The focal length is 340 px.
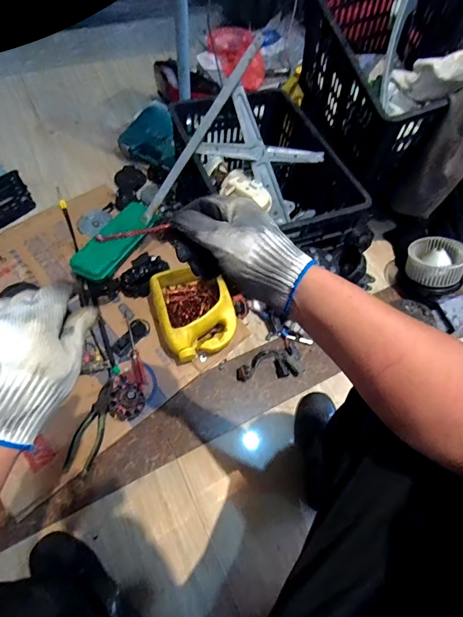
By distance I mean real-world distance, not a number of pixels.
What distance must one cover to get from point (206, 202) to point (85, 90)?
4.777 feet

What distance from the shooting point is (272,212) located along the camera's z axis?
0.918 meters

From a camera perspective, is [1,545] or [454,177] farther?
[454,177]

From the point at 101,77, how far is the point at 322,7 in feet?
3.378

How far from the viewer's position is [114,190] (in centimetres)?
110.6

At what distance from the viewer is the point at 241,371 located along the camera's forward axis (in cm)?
83.9

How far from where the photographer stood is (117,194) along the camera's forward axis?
3.590ft

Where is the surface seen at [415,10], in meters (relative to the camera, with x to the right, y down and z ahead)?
(0.497, -0.805, 0.931)

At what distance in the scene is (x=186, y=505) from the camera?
0.700 m

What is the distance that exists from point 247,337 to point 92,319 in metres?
0.602

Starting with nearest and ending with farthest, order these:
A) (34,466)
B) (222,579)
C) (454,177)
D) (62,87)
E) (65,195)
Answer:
(222,579)
(34,466)
(454,177)
(65,195)
(62,87)

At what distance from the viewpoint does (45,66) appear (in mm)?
1456

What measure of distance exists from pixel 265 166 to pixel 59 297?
0.679 metres

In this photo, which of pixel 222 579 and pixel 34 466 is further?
pixel 34 466

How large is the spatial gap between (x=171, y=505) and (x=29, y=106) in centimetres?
149.3

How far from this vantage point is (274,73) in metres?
1.281

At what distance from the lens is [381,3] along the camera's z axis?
94.8 centimetres

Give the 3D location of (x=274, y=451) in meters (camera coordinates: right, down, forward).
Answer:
(0.097, 0.320, 0.770)

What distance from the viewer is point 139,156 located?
3.740 ft

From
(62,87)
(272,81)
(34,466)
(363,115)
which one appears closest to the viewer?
(34,466)

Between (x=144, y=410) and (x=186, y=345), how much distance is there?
17.5 cm

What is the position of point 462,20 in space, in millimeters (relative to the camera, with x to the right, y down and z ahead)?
(556, -694, 829)

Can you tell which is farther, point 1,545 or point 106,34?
point 106,34
